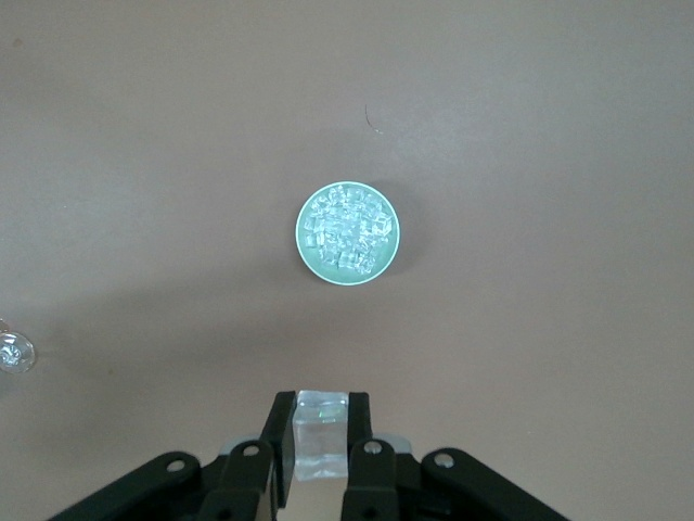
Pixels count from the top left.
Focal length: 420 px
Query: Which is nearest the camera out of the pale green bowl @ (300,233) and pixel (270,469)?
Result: Pixel (270,469), I think.
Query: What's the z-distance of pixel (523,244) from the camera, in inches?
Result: Close to 22.9 inches.
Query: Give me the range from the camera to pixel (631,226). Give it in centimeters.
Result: 56.8 centimeters or so.
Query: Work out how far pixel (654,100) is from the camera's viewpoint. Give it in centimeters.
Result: The depth is 53.9 centimeters.
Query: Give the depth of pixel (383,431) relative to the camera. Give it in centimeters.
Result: It's roughly 64.3 centimeters from the lens.
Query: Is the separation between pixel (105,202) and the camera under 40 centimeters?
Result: no
